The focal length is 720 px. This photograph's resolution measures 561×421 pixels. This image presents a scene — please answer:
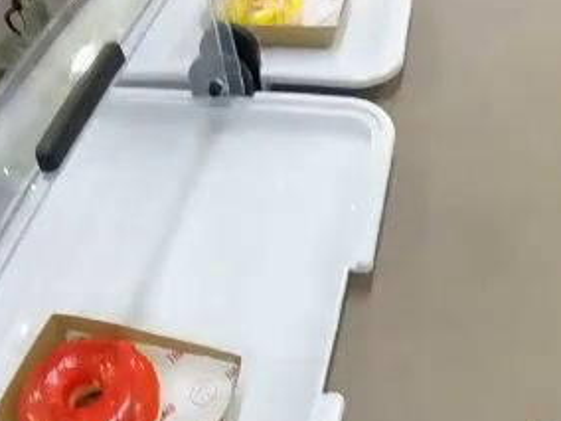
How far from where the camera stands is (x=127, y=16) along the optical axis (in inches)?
16.40

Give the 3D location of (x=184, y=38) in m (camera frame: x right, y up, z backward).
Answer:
(-0.097, 0.177, -0.718)

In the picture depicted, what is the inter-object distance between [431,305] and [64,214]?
303 mm

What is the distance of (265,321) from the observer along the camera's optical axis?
19.22 inches

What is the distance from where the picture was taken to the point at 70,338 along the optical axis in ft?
1.541

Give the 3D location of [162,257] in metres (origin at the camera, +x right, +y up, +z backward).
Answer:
(-0.088, -0.035, -0.534)

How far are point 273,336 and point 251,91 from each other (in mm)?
239

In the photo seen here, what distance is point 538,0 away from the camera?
2.459 ft

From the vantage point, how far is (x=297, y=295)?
0.500 metres

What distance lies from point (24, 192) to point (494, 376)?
31.0cm

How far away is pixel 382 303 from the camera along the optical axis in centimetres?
49.3

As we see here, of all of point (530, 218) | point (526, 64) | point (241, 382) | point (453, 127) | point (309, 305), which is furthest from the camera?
point (526, 64)

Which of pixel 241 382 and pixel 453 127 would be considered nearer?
pixel 241 382

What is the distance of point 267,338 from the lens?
478 mm

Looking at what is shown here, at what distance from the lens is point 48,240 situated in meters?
0.557

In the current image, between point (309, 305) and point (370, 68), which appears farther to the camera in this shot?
point (370, 68)

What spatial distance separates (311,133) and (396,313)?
191 millimetres
